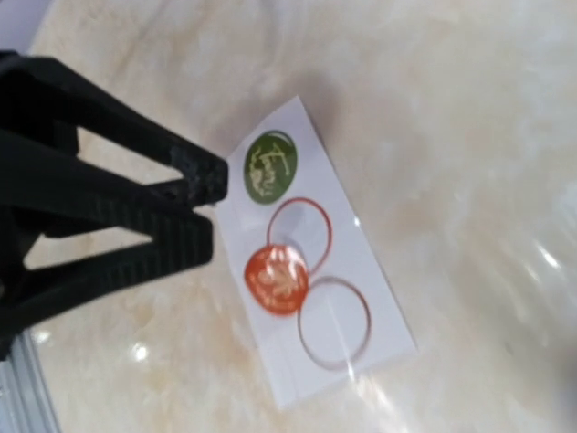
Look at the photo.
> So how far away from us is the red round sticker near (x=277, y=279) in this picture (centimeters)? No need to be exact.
~18 cm
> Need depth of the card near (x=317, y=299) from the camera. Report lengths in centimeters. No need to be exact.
~17 cm
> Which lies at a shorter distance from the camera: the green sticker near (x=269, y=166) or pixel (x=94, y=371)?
the green sticker near (x=269, y=166)
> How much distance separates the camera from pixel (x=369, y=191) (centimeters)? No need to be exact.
~17 cm
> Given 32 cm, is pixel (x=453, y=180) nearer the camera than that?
yes
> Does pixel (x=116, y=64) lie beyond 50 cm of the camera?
no
